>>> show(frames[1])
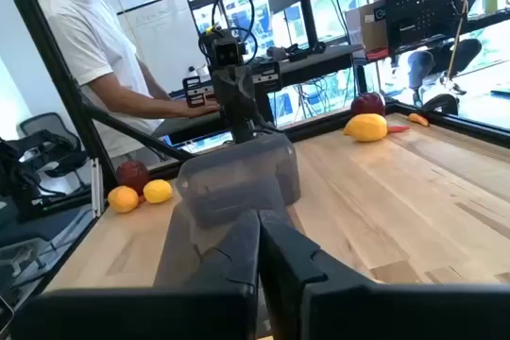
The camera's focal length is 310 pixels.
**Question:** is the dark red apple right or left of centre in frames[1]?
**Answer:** Right.

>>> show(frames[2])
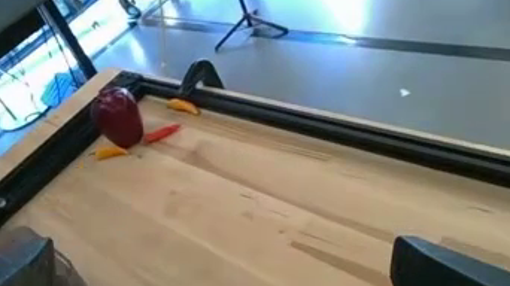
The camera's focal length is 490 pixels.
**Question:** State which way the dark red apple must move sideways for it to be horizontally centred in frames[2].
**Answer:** Right.

